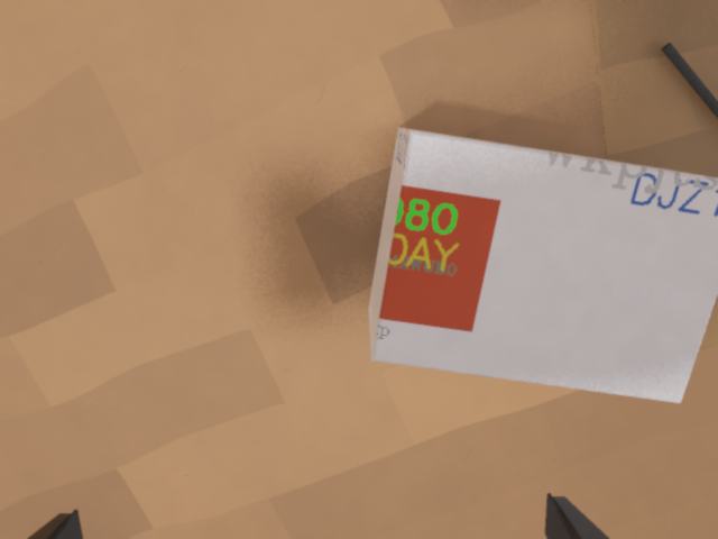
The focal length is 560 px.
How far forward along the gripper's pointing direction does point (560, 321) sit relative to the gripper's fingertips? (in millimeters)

75 millimeters.

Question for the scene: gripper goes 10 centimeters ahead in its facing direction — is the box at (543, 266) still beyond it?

no

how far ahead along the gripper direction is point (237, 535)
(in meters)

Approximately 0.129 meters.

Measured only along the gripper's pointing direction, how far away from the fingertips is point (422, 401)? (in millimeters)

I'd say 128 millimeters.

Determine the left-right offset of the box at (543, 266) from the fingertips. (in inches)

2.5 inches to the right, roughly.

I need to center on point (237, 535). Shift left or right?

Point (237, 535)? left.

